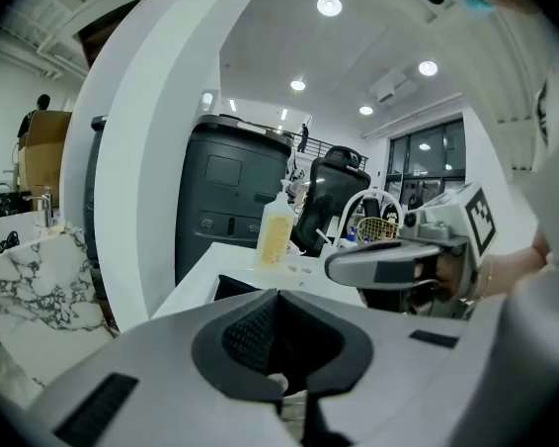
In terms of distance to the camera, which is greater: the white pillar located at (149, 160) or the dark bin located at (227, 192)? Answer in JSON.
Answer: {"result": "dark bin"}
In terms of distance to the camera, which is greater: point (263, 107) or point (315, 195)? Answer in JSON.
Answer: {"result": "point (263, 107)"}
In terms of distance to the camera, which is greater: the yellow soap bottle located at (276, 236) or point (341, 131)? Answer in JSON.
Answer: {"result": "point (341, 131)"}
